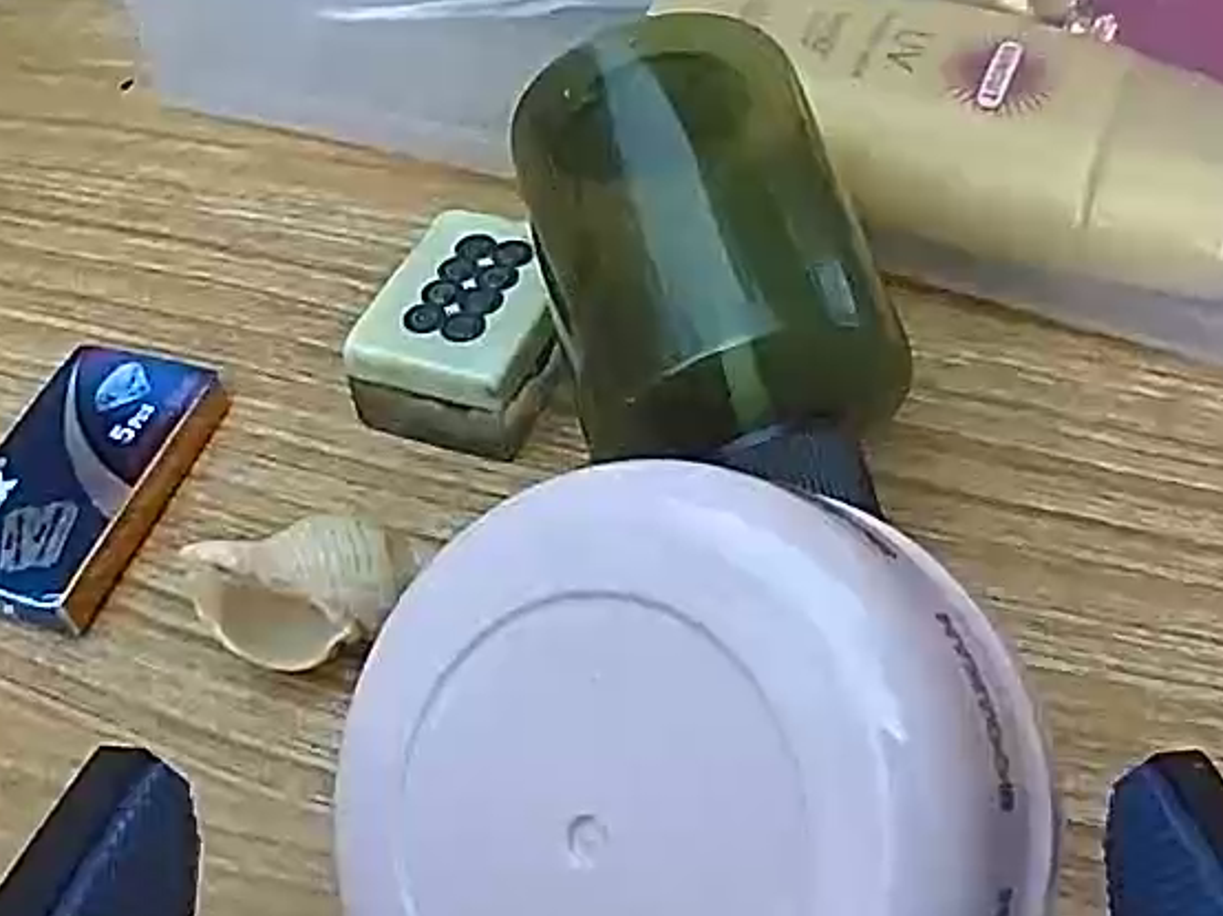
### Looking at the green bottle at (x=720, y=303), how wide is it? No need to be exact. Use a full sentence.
The green bottle at (x=720, y=303) measures 4 centimeters across.

